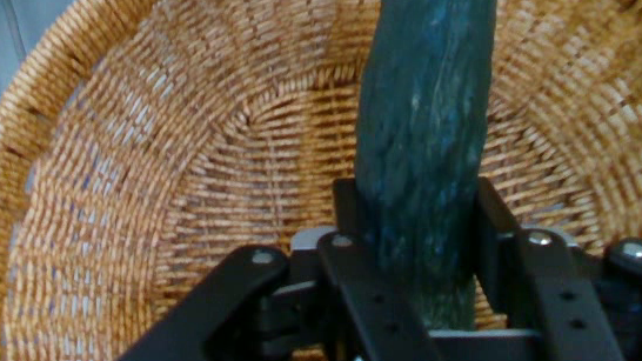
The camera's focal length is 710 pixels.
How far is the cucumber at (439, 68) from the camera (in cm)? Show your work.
Physical span ≈ 2.8 cm
Edge pixels: (368, 62), (491, 73)
Apparent span = sqrt((491 - 368)^2 + (73 - 62)^2) = 123 px
Depth = focal length * physical span / apparent span = 710 * 2.8 / 123 = 16.2 cm
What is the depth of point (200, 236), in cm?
28.0
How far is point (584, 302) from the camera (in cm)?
10.8
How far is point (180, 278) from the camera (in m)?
0.278
